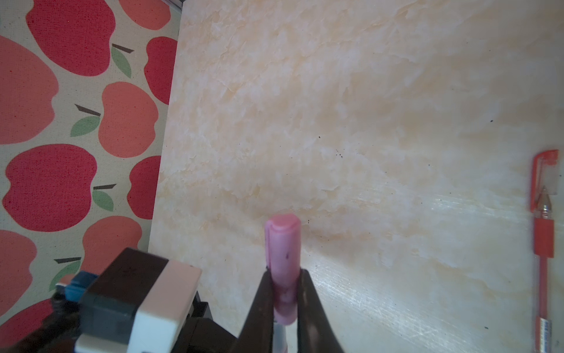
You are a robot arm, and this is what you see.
What's the range from the camera to the pink cap?
(a) 17 centimetres
(b) 5 centimetres
(c) 8 centimetres
(d) 12 centimetres
(c)
